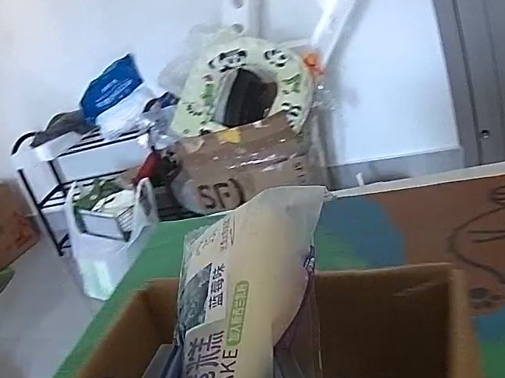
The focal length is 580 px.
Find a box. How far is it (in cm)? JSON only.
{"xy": [230, 166], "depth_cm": 176.7}
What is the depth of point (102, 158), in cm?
209.6
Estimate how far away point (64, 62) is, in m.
2.125
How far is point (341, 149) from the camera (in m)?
1.994
